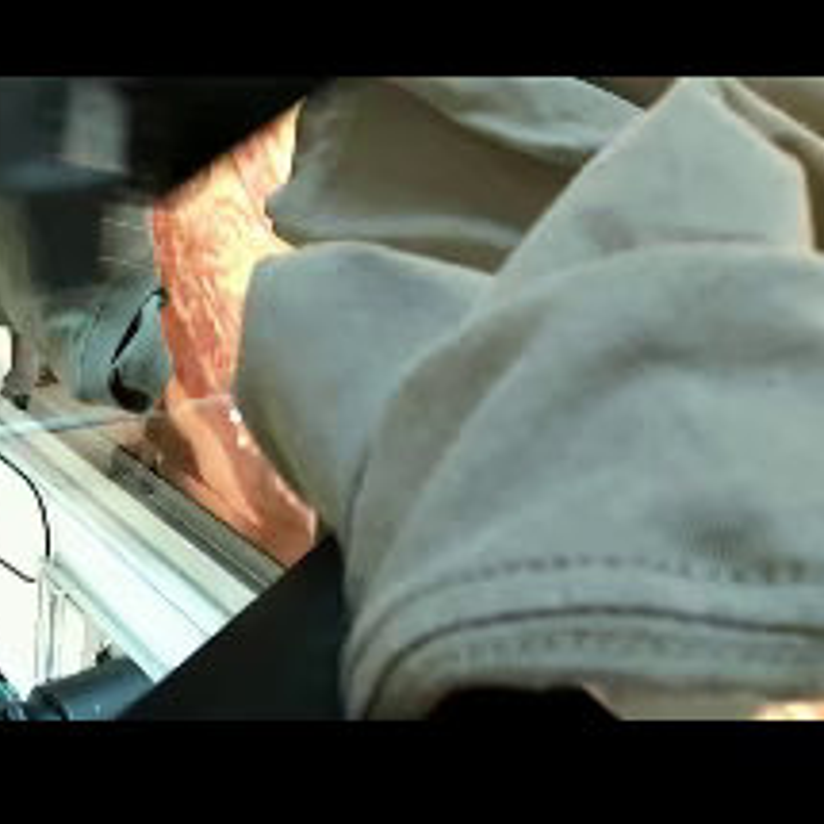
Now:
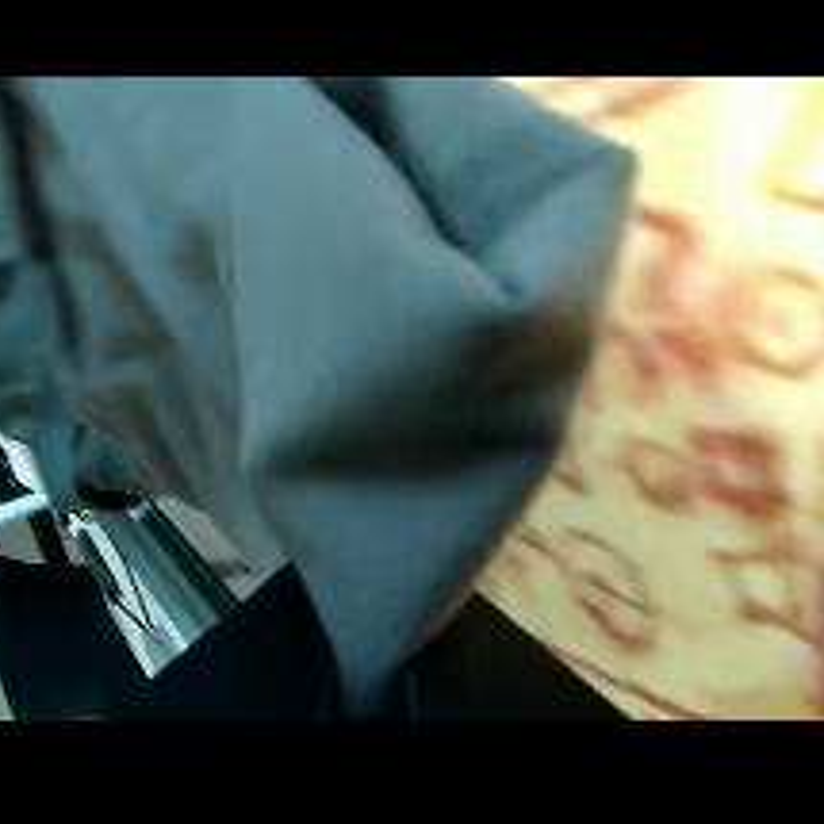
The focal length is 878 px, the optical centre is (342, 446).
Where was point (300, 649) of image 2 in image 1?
on the gripper
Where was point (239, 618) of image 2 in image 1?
on the gripper
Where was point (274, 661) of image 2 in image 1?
on the gripper
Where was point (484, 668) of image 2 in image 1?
on the gripper
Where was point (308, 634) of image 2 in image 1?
on the gripper
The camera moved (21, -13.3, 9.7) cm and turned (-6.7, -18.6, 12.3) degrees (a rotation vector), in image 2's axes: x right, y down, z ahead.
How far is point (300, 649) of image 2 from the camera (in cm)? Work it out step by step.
In image 1: it moves with the camera, so can't triangulate
Estimated depth: about 11.7 cm
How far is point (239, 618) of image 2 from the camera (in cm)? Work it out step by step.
In image 1: it moves with the camera, so can't triangulate
Estimated depth: about 12.3 cm
